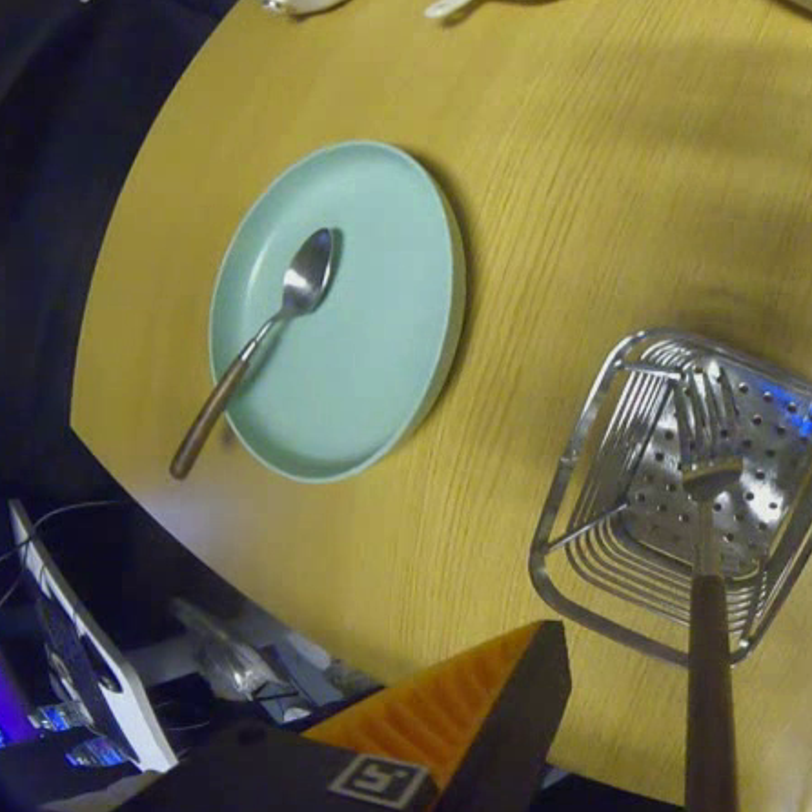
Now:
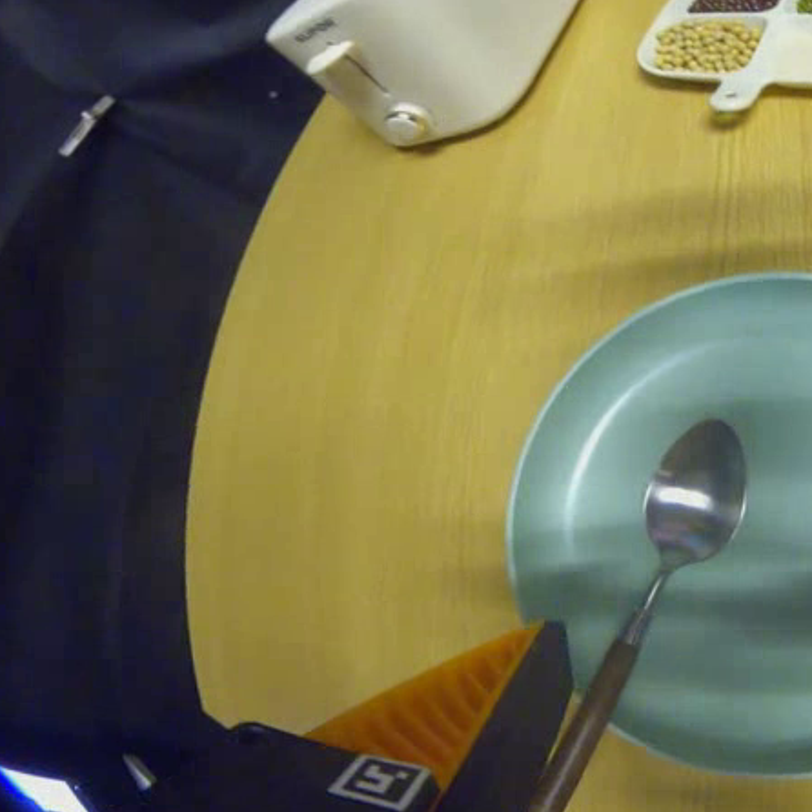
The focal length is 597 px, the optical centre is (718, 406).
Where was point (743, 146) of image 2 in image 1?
[448, 41]
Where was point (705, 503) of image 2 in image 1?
[304, 287]
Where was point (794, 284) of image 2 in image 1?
[384, 155]
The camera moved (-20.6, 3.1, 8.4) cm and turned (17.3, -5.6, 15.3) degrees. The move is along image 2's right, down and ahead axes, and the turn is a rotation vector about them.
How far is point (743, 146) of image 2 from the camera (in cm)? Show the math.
Same point in image 1: (448, 41)
Lens distortion: too large to triangulate
Depth by eye ≈ 27.6 cm
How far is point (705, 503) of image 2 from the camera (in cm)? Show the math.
Same point in image 1: (304, 287)
Lens distortion: too large to triangulate
Depth by eye ≈ 21.7 cm
